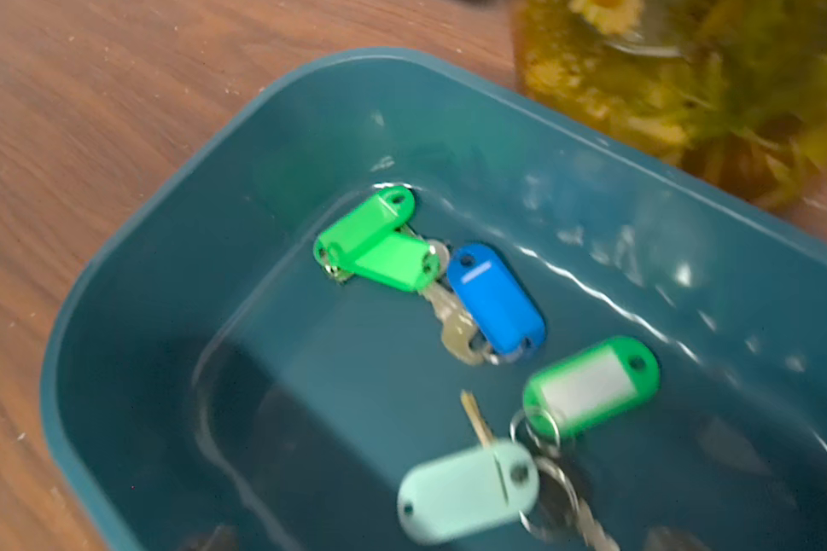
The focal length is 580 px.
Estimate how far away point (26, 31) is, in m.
0.406
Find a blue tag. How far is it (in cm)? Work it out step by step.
Position in the image: (488, 290)
Edge pixels: (459, 248), (529, 350)
Apparent size = √((529 - 459)² + (350 - 248)²) = 124 px
Physical size ≈ 4.6 cm
Distance = focal length · physical size / apparent size = 580 · 4.6 / 124 = 21.5 cm
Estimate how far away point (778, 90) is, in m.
0.185
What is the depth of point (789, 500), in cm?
17.8
